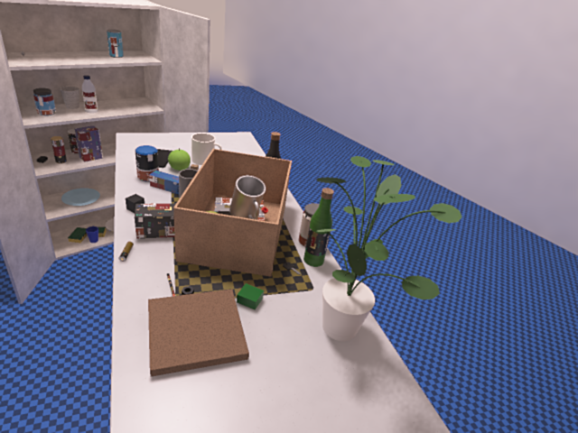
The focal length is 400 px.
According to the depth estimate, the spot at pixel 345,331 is 87.9 cm from the camera.
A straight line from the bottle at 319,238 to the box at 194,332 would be 40.4 cm long.
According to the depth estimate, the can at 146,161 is 135.1 cm from the camera.
